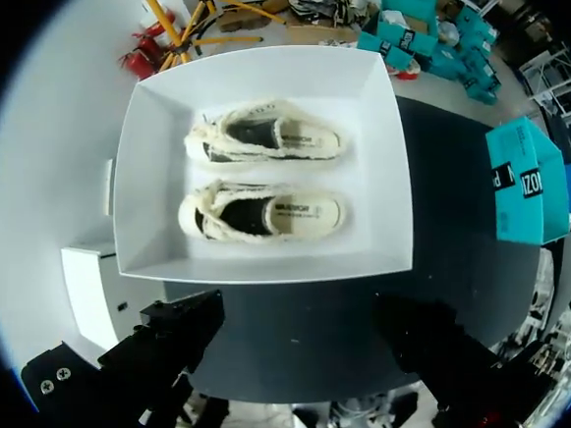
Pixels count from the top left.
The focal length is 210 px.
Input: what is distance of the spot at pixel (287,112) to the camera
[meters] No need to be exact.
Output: about 0.28 m
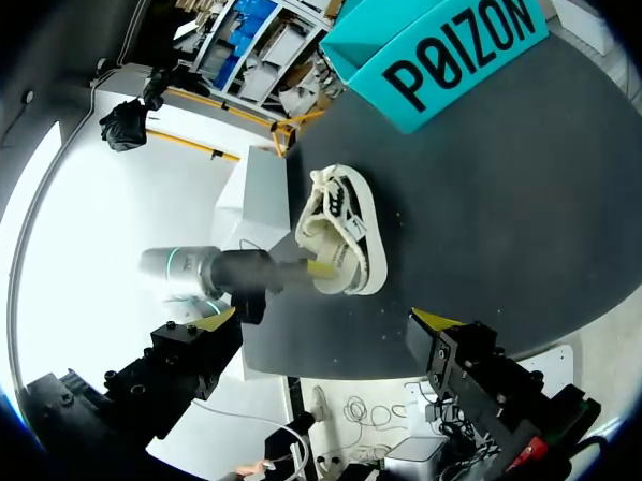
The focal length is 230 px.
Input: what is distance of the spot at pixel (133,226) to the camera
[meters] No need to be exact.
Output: about 1.28 m
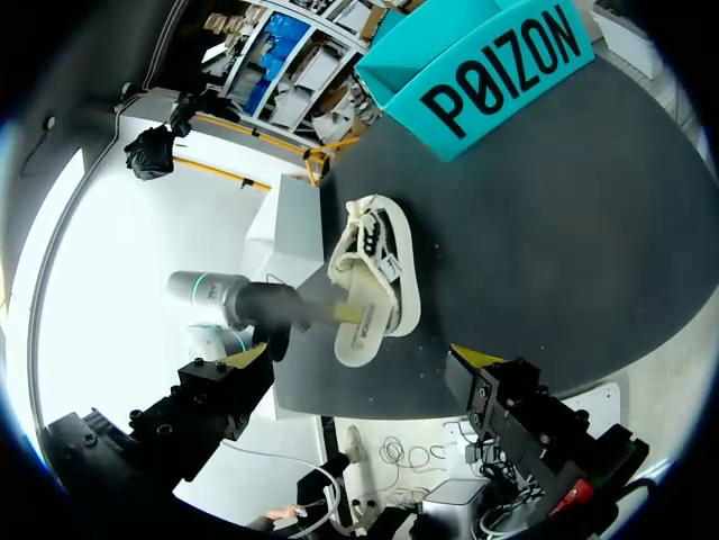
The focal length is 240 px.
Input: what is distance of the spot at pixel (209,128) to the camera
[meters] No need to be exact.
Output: about 1.65 m
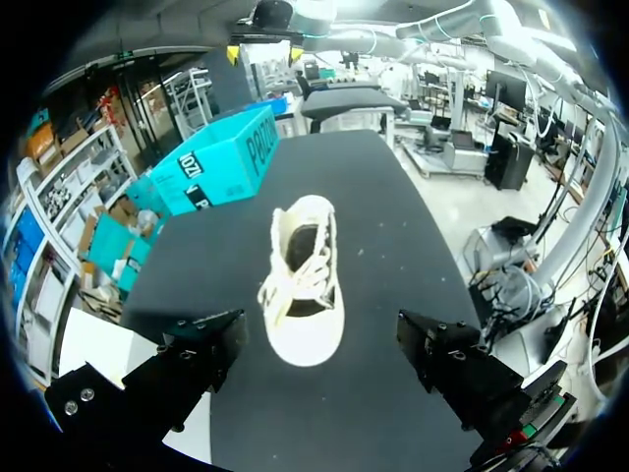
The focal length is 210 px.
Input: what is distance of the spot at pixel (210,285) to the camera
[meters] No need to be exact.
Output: about 0.32 m
